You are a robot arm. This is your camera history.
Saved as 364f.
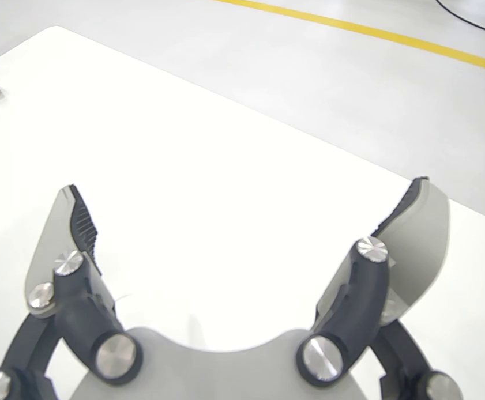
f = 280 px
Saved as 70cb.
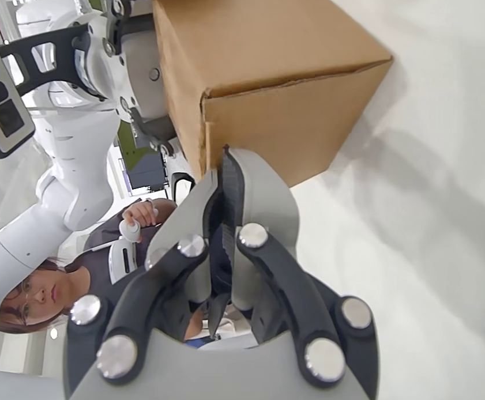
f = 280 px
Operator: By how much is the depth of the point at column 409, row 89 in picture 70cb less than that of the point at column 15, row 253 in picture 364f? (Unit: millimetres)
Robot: 222
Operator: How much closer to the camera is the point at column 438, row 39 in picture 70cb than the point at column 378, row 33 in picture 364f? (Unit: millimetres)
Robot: 1408
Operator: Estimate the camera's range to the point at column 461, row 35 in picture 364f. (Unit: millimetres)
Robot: 1444
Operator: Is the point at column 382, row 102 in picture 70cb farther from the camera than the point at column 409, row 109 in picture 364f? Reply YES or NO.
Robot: NO.
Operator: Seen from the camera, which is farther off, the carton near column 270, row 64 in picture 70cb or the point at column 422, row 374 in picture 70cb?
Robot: point at column 422, row 374 in picture 70cb
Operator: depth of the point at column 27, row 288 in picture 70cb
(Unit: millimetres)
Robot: 682
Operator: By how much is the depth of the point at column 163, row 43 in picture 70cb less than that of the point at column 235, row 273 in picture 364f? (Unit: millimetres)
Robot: 164
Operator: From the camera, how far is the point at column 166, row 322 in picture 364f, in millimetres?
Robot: 278
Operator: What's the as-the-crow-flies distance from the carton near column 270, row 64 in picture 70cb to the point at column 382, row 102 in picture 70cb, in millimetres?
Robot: 56
